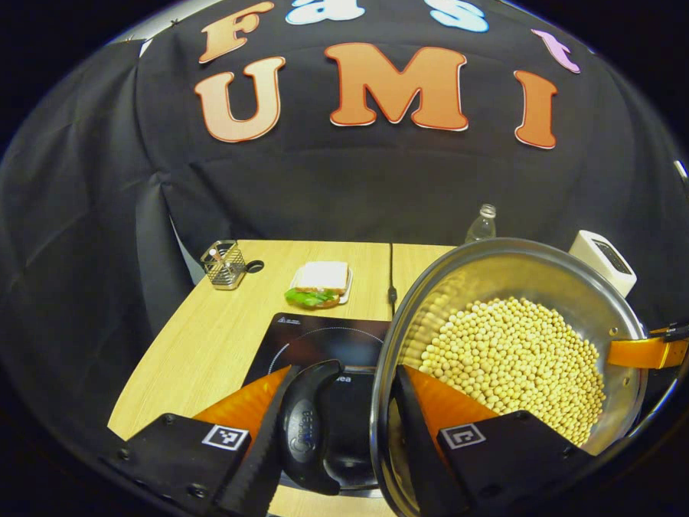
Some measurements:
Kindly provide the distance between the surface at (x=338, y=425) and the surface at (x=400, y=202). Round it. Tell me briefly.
The distance is about 63 cm.
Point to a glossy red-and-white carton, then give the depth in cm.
I can't spot any glossy red-and-white carton.
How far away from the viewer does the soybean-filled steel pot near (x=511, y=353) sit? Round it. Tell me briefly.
Roughly 16 cm.
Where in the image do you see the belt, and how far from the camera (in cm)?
This photo doesn't show any belt.
